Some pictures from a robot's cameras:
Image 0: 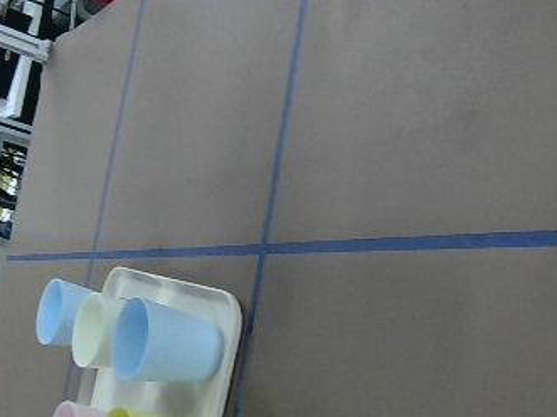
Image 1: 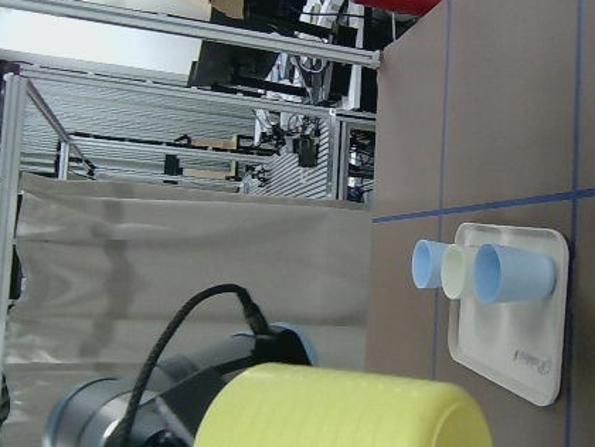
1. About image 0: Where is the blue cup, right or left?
Left
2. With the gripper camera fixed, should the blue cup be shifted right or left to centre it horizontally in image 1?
Left
